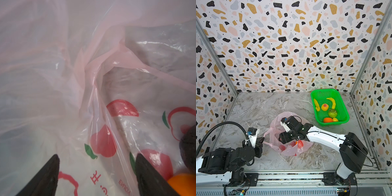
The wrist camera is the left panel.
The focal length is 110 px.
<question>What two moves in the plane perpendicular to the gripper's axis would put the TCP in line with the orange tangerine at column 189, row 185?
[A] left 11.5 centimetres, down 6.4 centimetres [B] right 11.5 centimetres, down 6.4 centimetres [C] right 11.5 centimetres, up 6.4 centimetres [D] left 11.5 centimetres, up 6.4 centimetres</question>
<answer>[B] right 11.5 centimetres, down 6.4 centimetres</answer>
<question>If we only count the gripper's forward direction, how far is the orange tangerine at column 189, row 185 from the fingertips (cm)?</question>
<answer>1.2 centimetres.</answer>
